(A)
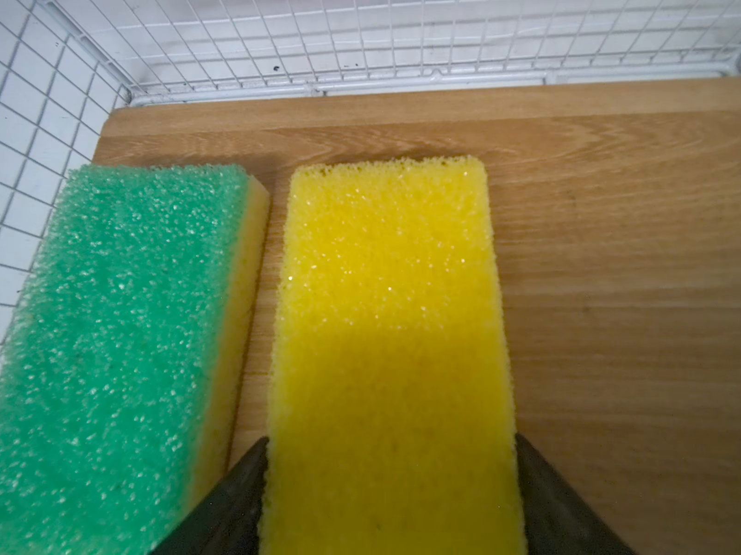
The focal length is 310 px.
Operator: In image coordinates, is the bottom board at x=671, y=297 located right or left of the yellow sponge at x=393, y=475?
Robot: Right.
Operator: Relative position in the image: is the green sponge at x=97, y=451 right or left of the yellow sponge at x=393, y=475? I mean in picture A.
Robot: Left.
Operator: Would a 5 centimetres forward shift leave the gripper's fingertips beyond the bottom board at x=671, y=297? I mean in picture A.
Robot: Yes.
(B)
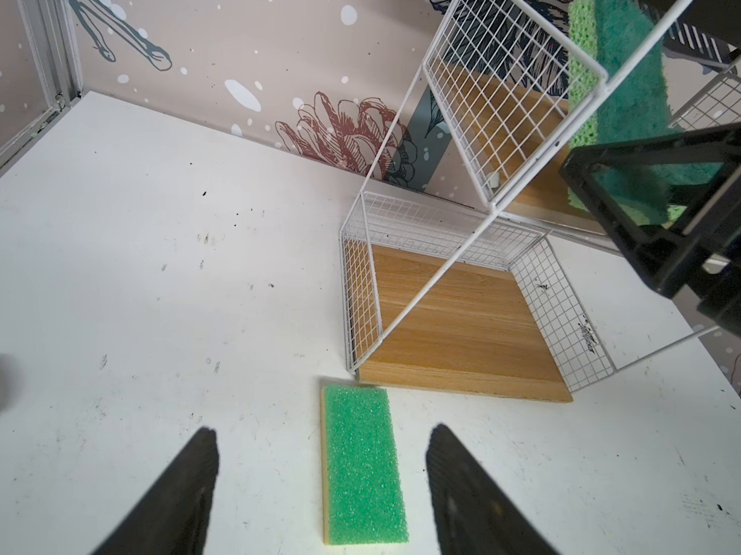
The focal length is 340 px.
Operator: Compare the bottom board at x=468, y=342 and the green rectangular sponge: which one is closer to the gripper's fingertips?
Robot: The green rectangular sponge.
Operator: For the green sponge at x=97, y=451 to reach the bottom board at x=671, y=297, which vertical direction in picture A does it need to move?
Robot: Up.
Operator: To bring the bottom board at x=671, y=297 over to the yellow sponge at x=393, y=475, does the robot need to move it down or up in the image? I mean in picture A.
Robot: Down.
